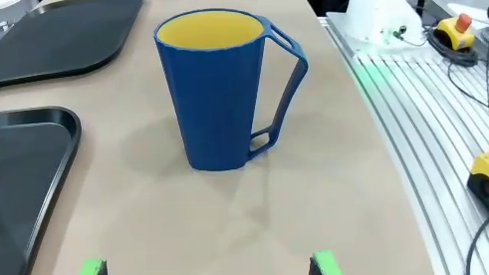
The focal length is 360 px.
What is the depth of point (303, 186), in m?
0.282
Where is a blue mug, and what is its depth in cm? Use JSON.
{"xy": [203, 94], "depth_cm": 24.0}
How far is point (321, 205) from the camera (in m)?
0.267
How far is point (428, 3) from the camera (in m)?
2.447
